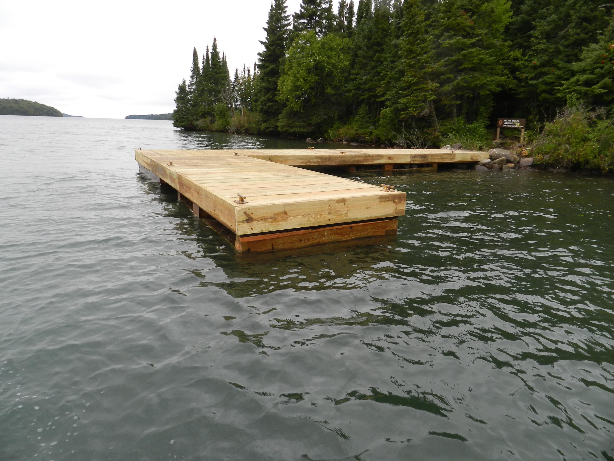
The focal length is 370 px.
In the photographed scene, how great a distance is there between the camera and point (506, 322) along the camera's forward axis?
12.6 ft

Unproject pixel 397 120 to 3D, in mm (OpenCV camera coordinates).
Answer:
(7014, -8508, 28781)

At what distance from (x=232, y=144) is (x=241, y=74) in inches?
1700

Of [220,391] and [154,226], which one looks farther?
[154,226]

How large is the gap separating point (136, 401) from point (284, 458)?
1.16 m

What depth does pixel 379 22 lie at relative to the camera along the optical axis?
3378 centimetres

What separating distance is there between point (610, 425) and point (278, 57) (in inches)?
1987

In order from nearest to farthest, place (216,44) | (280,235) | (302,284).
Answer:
(302,284) → (280,235) → (216,44)

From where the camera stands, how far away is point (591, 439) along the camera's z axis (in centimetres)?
242

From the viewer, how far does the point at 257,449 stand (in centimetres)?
227

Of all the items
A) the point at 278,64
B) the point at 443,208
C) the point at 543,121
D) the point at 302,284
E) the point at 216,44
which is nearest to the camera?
the point at 302,284

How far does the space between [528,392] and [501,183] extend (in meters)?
11.4

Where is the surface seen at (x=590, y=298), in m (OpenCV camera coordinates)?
(3.32, 0.79, 4.36)

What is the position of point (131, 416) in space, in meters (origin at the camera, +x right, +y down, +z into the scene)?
(-1.18, 1.24, 2.50)

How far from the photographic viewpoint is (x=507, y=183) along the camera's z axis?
12672 mm

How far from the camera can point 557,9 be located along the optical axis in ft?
71.5

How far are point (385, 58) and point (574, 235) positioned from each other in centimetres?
3004

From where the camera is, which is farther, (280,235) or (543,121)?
(543,121)

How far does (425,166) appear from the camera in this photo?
16.1 m

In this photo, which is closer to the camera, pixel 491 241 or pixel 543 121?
pixel 491 241

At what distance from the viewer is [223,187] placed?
6352 millimetres

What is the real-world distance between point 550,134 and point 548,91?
29.7 feet

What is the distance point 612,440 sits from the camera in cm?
242
